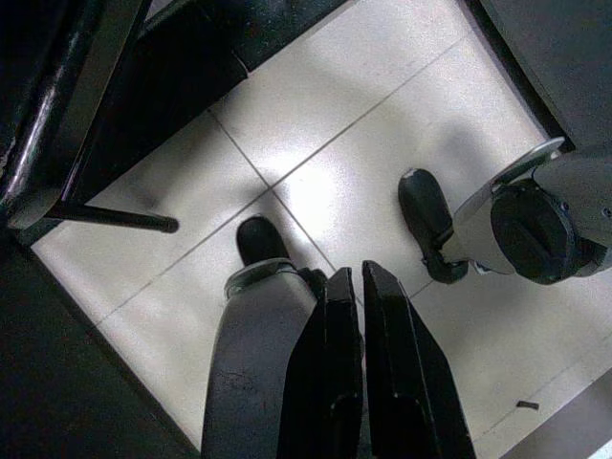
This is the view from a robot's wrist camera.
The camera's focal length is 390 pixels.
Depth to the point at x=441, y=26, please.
61 cm
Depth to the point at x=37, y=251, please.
59 cm
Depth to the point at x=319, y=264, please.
63 cm
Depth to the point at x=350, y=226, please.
63 cm
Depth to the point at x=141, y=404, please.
59 cm
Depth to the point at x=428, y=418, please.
6 cm
